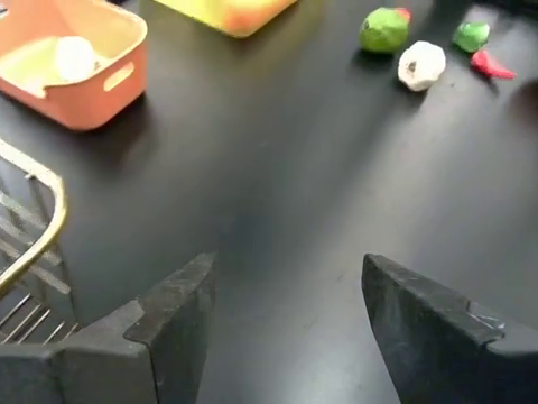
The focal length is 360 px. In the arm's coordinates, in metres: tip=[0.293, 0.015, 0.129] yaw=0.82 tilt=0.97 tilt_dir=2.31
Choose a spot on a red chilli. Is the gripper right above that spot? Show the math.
Red chilli: at (484, 63)
Spot straight below the gripper: (247, 366)
Error right in the picture ≈ 0.260 m
Error up in the picture ≈ 0.318 m
Picture right, in the arm's axes = (cos(yaw), sin(yaw)) = (cos(0.82), sin(0.82)) = (0.682, 0.731)
Picture up, in the arm's axes = (-sin(yaw), cos(yaw)) = (-0.731, 0.682)
Move = error right × picture right + error up × picture up = 0.260 × (0.682, 0.731) + 0.318 × (-0.731, 0.682) = (-0.055, 0.407) m
Goal = tip + move = (0.293, 0.015) + (-0.055, 0.407) = (0.238, 0.422) m
Length of the move = √((-0.055)² + 0.407²) = 0.411 m
Lined up (within 0.02 m)? 0.411 ≥ 0.02, so no
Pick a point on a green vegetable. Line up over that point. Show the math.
Green vegetable: at (385, 27)
Spot straight below the gripper: (247, 366)
Error right in the picture ≈ 0.136 m
Error up in the picture ≈ 0.328 m
Picture right, in the arm's axes = (cos(yaw), sin(yaw)) = (cos(0.82), sin(0.82)) = (0.682, 0.731)
Picture up, in the arm's axes = (-sin(yaw), cos(yaw)) = (-0.731, 0.682)
Move = error right × picture right + error up × picture up = 0.136 × (0.682, 0.731) + 0.328 × (-0.731, 0.682) = (-0.147, 0.323) m
Goal = tip + move = (0.293, 0.015) + (-0.147, 0.323) = (0.146, 0.338) m
Length of the move = √((-0.147)² + 0.323²) = 0.355 m
Already lined up (within 0.02 m)? 0.355 ≥ 0.02, so no
